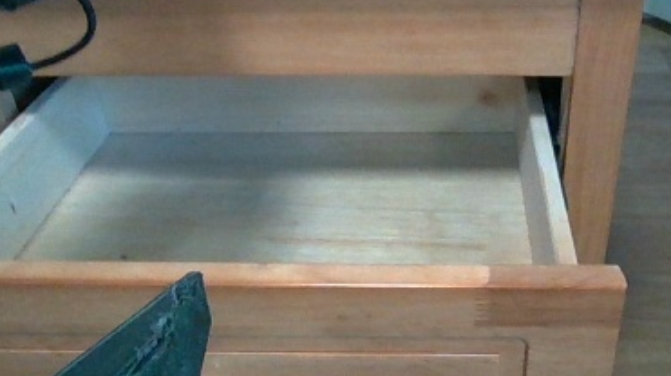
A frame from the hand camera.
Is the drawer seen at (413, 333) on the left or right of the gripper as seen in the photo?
left
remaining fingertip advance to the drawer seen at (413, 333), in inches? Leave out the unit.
5.8
